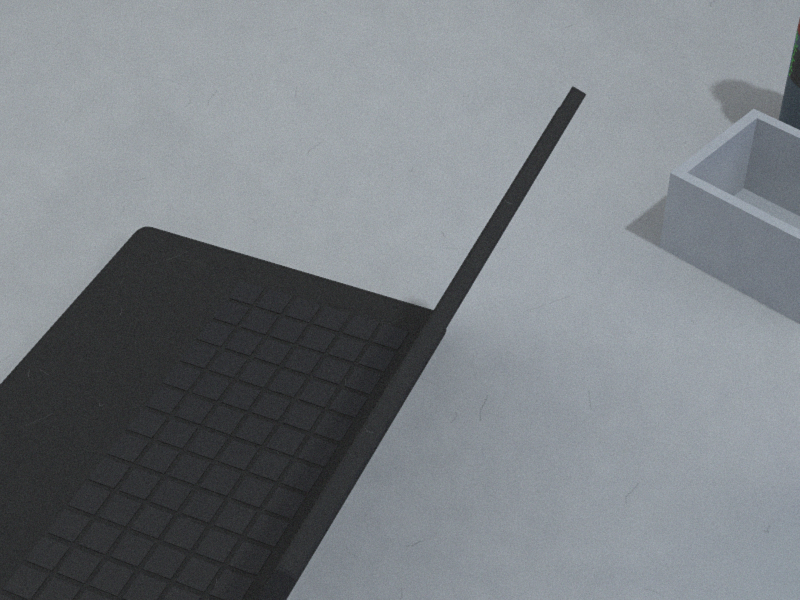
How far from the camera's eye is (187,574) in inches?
27.67

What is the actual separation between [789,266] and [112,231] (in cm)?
42.2

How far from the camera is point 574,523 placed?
0.739 meters

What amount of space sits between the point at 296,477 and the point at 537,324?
0.187 meters

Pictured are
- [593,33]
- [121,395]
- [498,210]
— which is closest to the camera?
[498,210]

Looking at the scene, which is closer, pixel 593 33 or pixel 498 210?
pixel 498 210

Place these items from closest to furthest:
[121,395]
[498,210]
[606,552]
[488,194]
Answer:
1. [498,210]
2. [606,552]
3. [121,395]
4. [488,194]

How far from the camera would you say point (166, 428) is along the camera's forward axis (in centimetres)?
77.3

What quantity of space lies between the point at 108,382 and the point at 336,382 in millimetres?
129

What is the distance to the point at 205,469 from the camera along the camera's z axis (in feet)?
2.467

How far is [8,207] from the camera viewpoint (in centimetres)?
93.4

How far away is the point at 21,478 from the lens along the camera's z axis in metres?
0.751

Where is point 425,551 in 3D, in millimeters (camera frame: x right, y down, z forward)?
(13, 129, 727)

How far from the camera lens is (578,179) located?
94.7 centimetres

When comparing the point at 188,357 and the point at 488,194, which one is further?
the point at 488,194

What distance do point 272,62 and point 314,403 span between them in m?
0.359

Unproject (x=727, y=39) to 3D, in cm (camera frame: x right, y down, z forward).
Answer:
(24.6, -19.6, 106.7)

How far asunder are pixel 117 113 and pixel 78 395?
286 mm

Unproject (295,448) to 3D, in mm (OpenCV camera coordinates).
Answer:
(-56, 80, 762)

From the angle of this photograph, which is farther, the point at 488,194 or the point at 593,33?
the point at 593,33

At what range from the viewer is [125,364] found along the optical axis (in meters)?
0.811

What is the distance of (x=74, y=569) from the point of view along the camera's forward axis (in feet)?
2.317

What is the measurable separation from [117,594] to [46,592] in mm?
35
